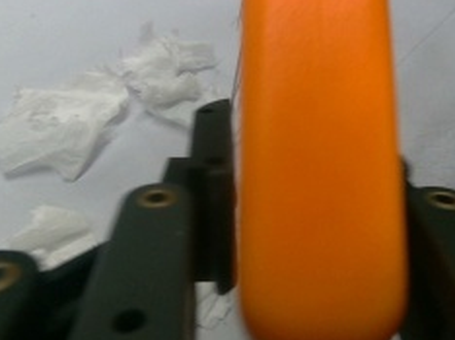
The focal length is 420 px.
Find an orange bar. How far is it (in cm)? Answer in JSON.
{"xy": [321, 170], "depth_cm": 7.4}
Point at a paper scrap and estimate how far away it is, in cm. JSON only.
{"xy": [55, 239], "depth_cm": 17.2}
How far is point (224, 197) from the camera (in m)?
0.09
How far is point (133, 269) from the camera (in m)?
0.06
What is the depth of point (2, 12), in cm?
27.0
